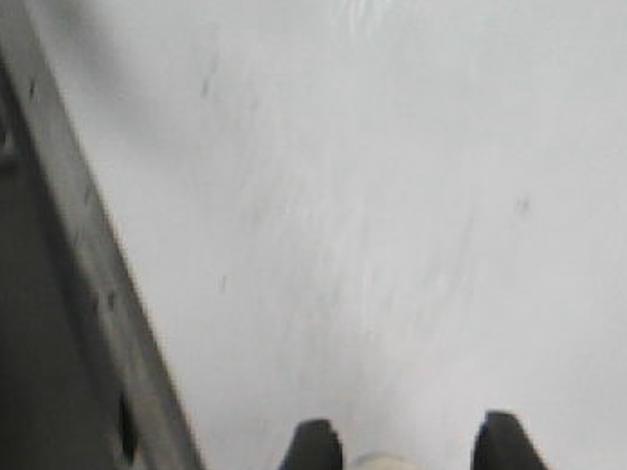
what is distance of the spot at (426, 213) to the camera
Approx. 12.0 inches
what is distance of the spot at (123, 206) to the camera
Approx. 14.8 inches
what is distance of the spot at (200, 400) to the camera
Approx. 13.3 inches
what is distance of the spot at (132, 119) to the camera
Approx. 15.2 inches
